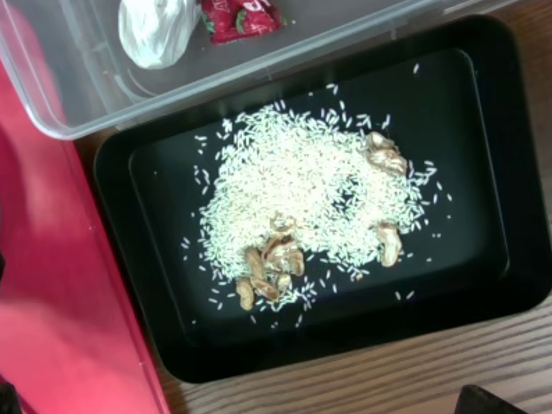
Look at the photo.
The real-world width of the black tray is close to 20 cm.
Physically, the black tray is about 28 cm in length.
